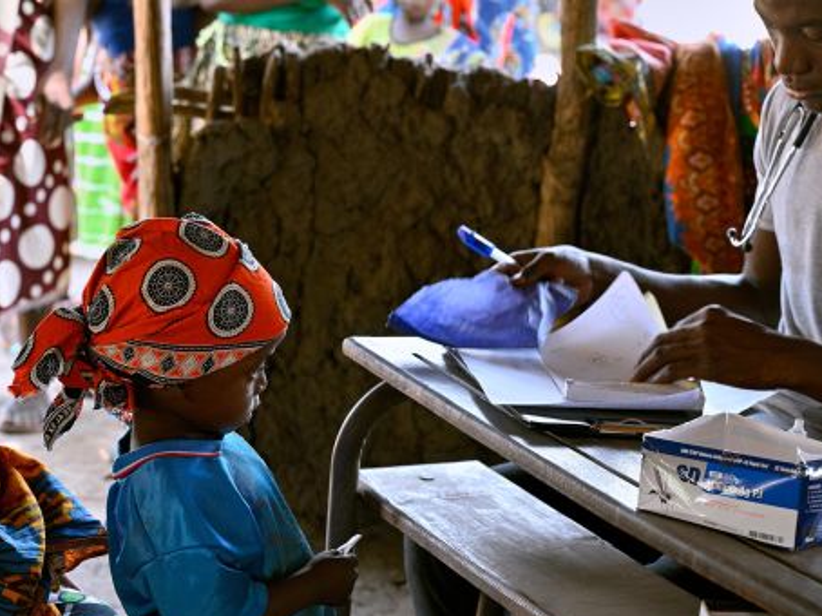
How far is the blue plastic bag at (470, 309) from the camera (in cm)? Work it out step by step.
Edge pixels: (395, 309), (571, 309)
Real span ~ 27.4 cm
Span in pixels = 571 - 395 = 176 px
Focal length ~ 1420 px
Depth = focal length * real span / span in pixels = 1420 * 27.4 / 176 = 221.1 cm
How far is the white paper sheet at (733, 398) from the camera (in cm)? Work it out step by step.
Edge pixels: (703, 396), (774, 393)
Real span ~ 10.3 cm
Span in pixels = sqrt((774 - 703)**2 + (396 - 393)**2) = 71 px
Depth = focal length * real span / span in pixels = 1420 * 10.3 / 71 = 206.0 cm
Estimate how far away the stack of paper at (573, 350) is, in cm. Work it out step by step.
Edge pixels: (479, 386), (702, 386)
Real span ~ 32.0 cm
Span in pixels = 702 - 479 = 223 px
Depth = focal length * real span / span in pixels = 1420 * 32.0 / 223 = 203.8 cm
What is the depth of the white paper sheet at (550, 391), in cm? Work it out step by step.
Edge pixels: (473, 380), (699, 386)
Real span ~ 31.3 cm
Span in pixels = sqrt((699 - 473)**2 + (386 - 380)**2) = 226 px
Depth = focal length * real span / span in pixels = 1420 * 31.3 / 226 = 196.7 cm
